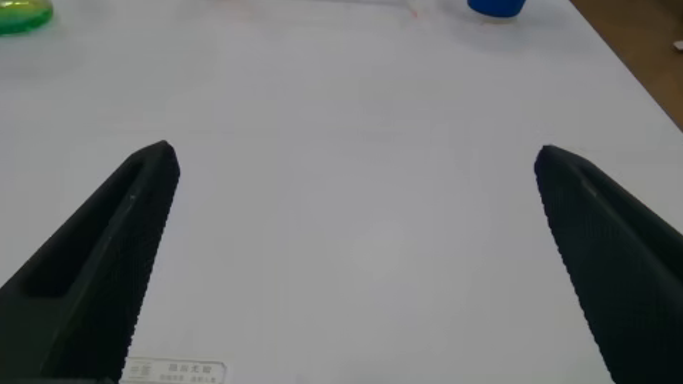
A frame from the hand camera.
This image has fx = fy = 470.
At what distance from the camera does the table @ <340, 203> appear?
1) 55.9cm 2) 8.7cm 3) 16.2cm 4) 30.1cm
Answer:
4
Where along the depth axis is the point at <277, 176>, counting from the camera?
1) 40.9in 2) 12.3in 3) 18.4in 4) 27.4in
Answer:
2
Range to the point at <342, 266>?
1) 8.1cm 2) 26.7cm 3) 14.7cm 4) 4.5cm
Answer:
2
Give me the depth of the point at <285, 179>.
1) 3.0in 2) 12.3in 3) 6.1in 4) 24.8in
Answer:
2
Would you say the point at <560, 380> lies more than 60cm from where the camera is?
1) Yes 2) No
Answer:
2
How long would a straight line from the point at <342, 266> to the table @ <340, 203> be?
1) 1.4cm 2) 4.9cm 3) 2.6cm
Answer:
2
